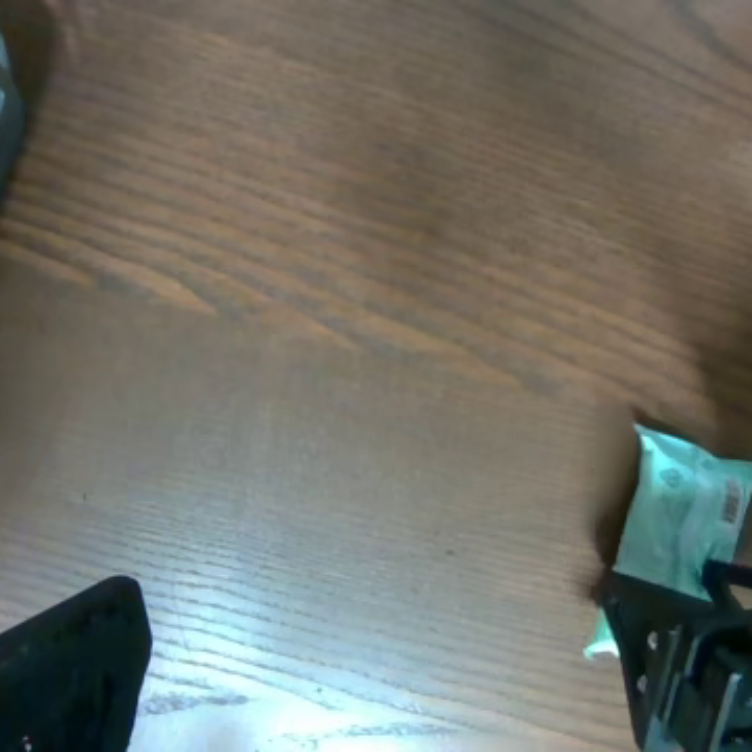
How far must I translate sideways so my jaws align with the green packet?
A) right 12.7 centimetres
B) left 12.7 centimetres
A)
I need the approach-axis distance from the fingertips to the green packet.
A) 50.5 centimetres
B) 108.1 centimetres
C) 23.6 centimetres
D) 231.2 centimetres
C)
